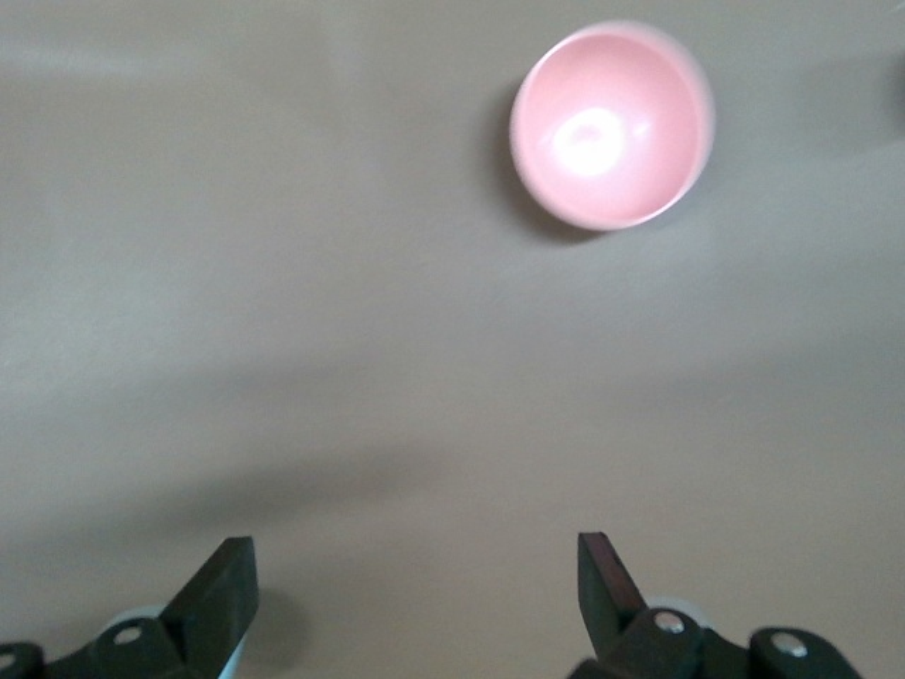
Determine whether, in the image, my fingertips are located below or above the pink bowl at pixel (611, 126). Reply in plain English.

The fingertips appear below the pink bowl at pixel (611, 126) in the image.

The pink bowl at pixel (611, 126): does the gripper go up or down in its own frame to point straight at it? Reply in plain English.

For pointing at the pink bowl at pixel (611, 126), the required vertical shift in the end effector's frame is up.

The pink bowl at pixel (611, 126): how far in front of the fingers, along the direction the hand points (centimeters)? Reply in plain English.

The gripper's remaining advance to be level with the pink bowl at pixel (611, 126) is 26.5 cm.

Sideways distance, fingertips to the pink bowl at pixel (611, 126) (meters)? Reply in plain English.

Seen from the wrist camera, the pink bowl at pixel (611, 126) is offset from the fingertips by 0.129 m right.

